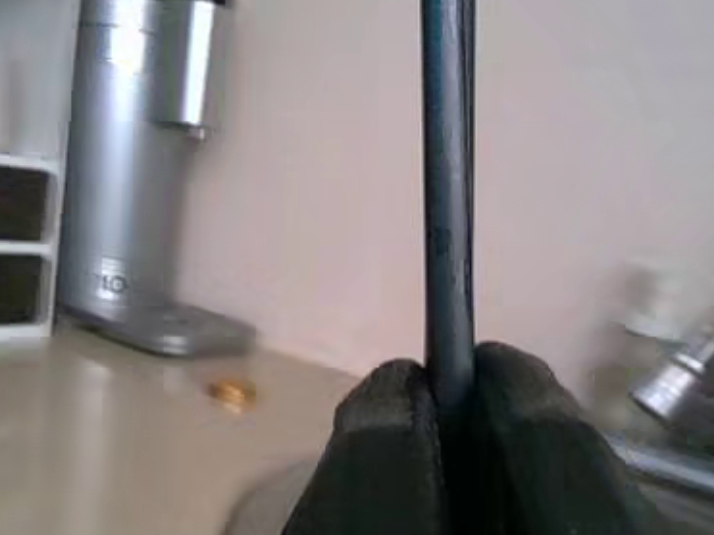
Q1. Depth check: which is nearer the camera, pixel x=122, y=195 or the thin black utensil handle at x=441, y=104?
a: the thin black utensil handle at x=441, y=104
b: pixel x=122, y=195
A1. a

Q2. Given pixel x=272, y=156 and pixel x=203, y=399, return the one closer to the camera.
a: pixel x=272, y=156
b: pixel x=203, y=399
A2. b

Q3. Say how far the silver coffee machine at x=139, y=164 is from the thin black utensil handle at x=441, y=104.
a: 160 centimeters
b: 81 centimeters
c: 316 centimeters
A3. b

